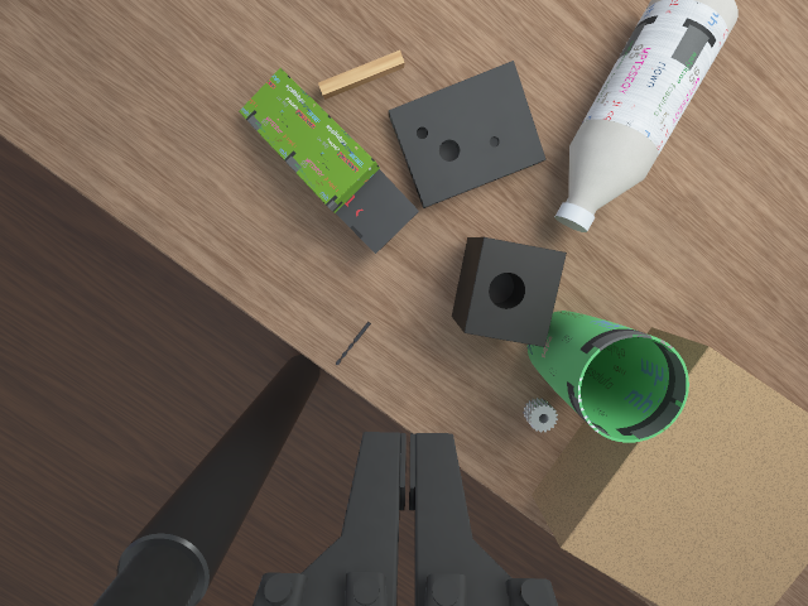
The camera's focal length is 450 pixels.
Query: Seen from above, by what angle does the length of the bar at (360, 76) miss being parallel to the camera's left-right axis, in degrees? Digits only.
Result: 21
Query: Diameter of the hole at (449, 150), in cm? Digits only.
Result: 1.9
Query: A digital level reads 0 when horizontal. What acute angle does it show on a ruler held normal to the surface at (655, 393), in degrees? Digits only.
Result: 1
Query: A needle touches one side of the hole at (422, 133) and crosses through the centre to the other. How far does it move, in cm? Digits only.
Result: 1.0
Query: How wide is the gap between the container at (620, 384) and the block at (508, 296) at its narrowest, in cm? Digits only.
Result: 0.9
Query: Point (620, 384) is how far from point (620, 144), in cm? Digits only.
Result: 19.6
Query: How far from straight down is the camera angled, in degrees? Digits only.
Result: 8
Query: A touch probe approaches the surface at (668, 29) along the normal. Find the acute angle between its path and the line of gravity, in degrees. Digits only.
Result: 34
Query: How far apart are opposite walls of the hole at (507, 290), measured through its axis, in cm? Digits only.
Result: 2.9
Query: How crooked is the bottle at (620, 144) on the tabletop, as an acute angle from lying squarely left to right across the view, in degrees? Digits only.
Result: 62
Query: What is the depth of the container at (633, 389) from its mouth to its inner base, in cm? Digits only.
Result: 12.5
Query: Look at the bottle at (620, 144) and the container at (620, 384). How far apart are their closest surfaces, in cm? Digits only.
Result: 7.2
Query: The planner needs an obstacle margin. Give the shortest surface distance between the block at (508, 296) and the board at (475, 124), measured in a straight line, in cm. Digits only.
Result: 4.0
